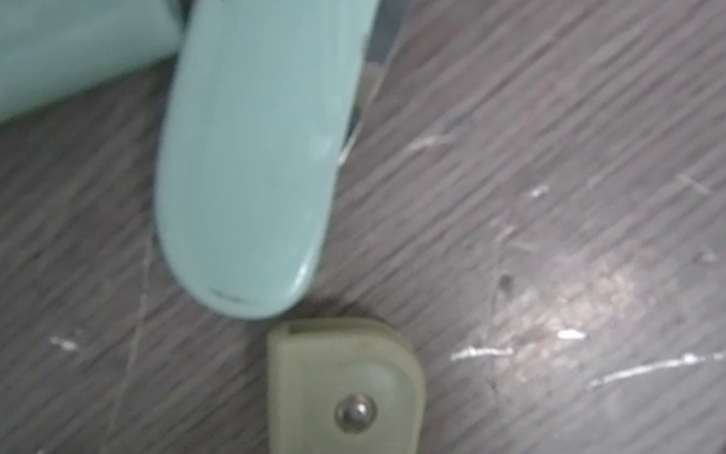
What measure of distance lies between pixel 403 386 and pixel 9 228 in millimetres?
55

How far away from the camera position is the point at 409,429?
72 millimetres

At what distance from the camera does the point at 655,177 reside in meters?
0.08

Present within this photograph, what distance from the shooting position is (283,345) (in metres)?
0.07

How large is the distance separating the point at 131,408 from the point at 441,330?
0.04 meters

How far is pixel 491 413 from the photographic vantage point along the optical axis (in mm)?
81

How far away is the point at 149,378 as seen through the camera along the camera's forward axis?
77 millimetres

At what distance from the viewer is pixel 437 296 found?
0.08 m

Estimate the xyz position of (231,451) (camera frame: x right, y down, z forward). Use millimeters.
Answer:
(-19, 31, 79)

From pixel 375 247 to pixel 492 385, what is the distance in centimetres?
2.5

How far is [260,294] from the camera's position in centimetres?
7.0

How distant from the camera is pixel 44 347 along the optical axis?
0.248ft

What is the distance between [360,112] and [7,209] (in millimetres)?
47

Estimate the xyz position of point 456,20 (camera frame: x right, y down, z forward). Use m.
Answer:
(0.011, -0.023, 0.074)

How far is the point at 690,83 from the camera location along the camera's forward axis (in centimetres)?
7.6

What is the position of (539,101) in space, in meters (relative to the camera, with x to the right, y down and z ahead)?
(0.022, -0.014, 0.075)

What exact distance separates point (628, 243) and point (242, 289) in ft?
0.17

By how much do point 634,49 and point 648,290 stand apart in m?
0.03
